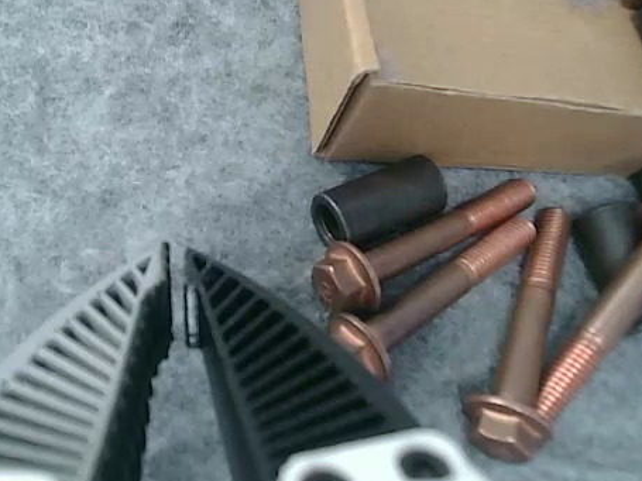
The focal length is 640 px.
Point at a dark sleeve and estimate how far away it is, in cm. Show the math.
Pixel: (378, 201)
Edges: (318, 231), (444, 178)
Apparent size = sqrt((444 - 318)^2 + (231 - 178)^2) = 137 px
Actual size ≈ 3.8 cm
Depth = focal length * actual size / apparent size = 640 * 3.8 / 137 = 17.8 cm
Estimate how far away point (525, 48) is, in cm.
23.4
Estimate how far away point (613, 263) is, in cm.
18.2
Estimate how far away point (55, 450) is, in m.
0.08
